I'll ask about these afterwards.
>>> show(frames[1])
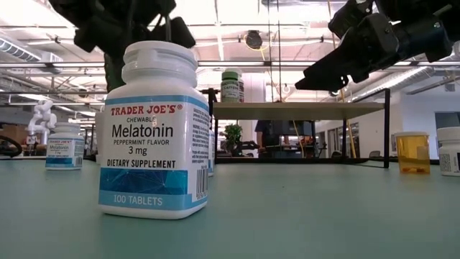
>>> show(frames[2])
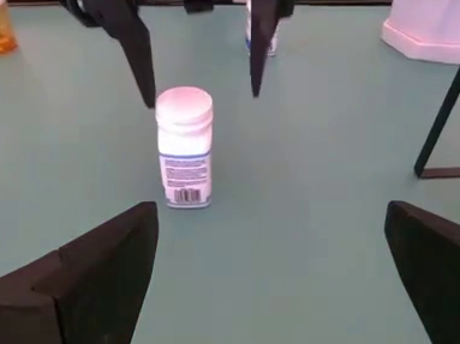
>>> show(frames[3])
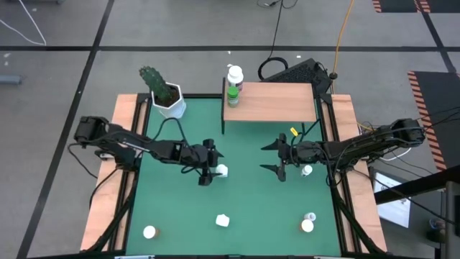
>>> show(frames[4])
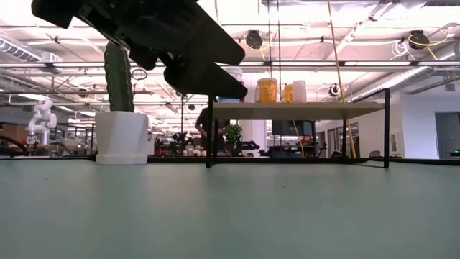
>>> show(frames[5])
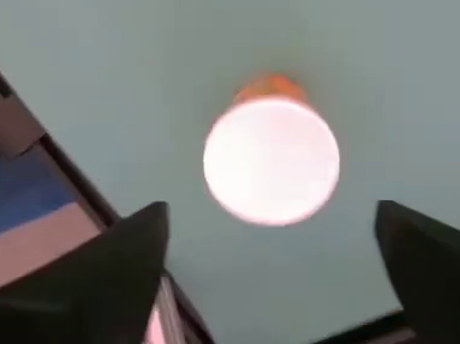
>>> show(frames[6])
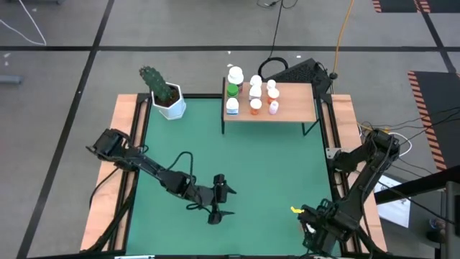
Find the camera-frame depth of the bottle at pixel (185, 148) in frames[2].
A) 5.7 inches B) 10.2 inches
B

